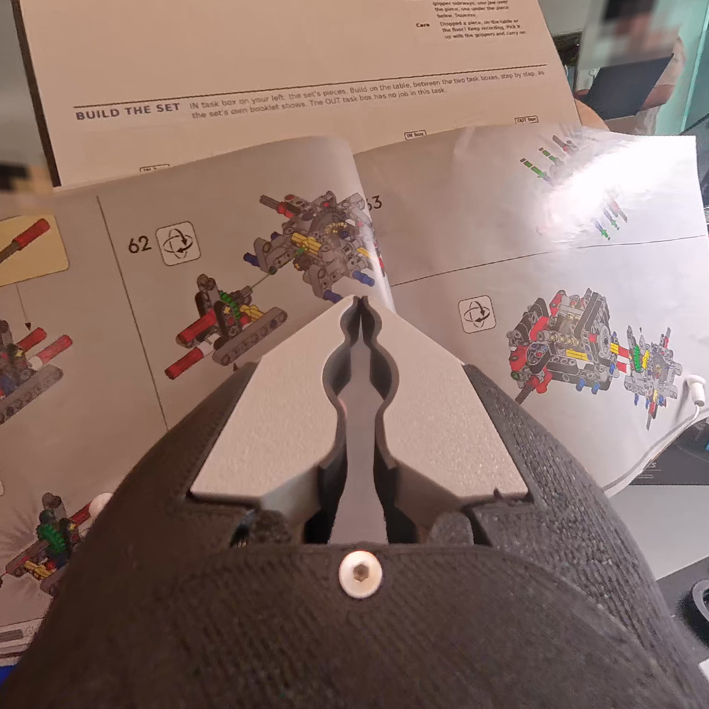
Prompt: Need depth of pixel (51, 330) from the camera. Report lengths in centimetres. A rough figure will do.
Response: 15 cm

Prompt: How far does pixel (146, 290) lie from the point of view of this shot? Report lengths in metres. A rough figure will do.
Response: 0.15 m

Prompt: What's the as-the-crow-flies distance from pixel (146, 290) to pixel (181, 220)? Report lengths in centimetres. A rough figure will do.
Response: 3 cm

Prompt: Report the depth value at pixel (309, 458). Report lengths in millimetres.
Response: 73 mm

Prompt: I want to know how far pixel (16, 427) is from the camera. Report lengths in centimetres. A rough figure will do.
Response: 16 cm

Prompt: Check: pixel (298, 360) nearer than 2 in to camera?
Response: No

